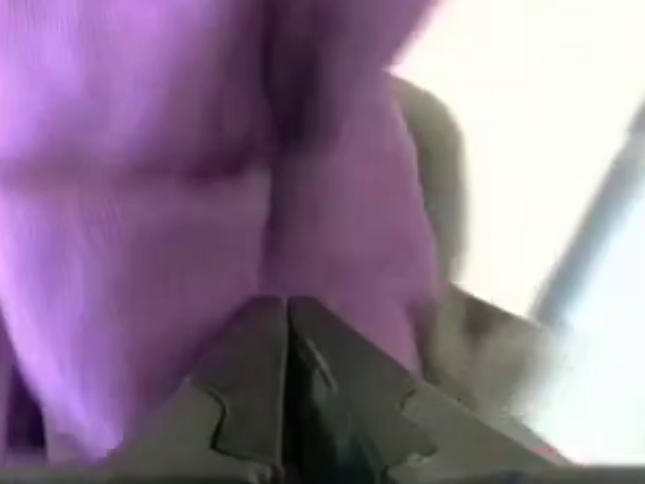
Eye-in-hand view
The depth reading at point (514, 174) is 0.32 meters.
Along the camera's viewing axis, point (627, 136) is 0.34 meters out.
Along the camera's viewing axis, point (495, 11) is 0.29 meters out.
